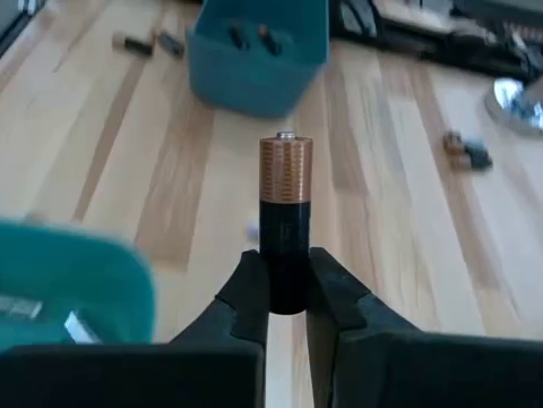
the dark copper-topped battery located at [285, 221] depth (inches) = 4
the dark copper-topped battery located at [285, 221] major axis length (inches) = 2
